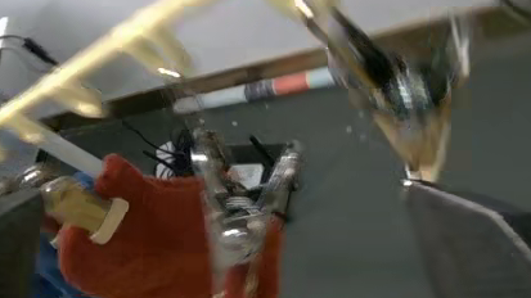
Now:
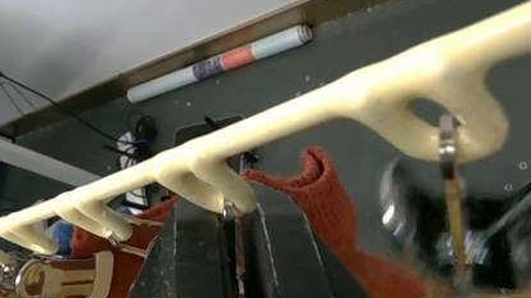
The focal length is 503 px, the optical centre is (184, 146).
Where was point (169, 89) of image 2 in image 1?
[217, 105]
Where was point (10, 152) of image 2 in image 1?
[52, 142]
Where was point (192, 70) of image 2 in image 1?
[243, 89]
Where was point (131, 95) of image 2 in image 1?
[179, 106]
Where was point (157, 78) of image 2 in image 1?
[206, 93]
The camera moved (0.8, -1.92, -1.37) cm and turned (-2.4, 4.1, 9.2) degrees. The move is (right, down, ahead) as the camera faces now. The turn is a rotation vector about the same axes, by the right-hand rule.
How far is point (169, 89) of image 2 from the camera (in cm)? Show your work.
Same point in image 1: (217, 105)
Lens distortion: small
With the camera's turn undone = (217, 105) rotated by (2.4, -4.1, -9.2) degrees = (172, 82)
Disparity in y = 82 - 89 = -7 px, too small to triangulate
Estimated depth ≈ 146.9 cm
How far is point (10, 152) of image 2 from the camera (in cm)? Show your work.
Same point in image 1: (52, 142)
Lens distortion: small
With the camera's turn undone = (52, 142) rotated by (2.4, -4.1, -9.2) degrees = (12, 145)
Disparity in y = 145 - 152 = -7 px, too small to triangulate
Estimated depth ≈ 118.6 cm
